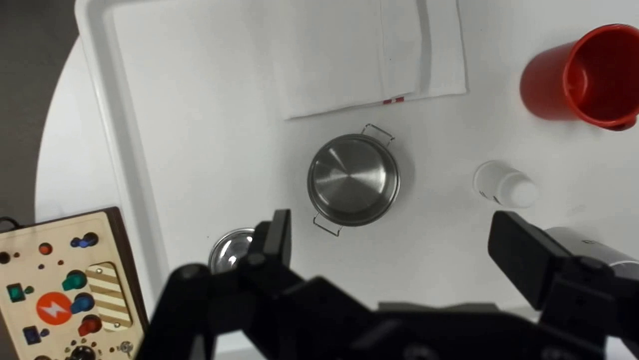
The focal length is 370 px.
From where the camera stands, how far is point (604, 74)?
1.262ft

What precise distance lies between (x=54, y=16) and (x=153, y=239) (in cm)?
99.3

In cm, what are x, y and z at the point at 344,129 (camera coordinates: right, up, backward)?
(2.7, 5.9, -41.9)

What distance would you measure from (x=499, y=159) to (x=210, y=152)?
33.4 centimetres

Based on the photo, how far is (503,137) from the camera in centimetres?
42.2

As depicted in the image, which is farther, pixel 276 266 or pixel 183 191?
pixel 183 191

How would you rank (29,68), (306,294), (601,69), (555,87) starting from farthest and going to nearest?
1. (29,68)
2. (601,69)
3. (555,87)
4. (306,294)

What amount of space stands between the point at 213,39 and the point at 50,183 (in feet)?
0.823

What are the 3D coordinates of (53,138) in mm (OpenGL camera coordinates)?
(-302, 48, -415)

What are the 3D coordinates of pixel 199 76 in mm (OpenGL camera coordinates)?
(-135, 117, -406)

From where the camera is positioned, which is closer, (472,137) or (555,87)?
(555,87)

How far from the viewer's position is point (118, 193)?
424 millimetres

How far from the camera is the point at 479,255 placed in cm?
44.4

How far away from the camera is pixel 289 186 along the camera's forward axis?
428mm

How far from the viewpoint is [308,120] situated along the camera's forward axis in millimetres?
416

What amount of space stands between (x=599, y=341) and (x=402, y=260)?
372 millimetres

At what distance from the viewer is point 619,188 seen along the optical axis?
435mm

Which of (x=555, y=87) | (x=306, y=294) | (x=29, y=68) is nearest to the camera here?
(x=306, y=294)

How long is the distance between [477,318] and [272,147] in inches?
13.71

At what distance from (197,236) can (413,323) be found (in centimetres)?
38.8

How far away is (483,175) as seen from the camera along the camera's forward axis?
0.412 metres

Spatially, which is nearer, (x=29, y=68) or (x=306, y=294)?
(x=306, y=294)

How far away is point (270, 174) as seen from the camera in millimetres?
426
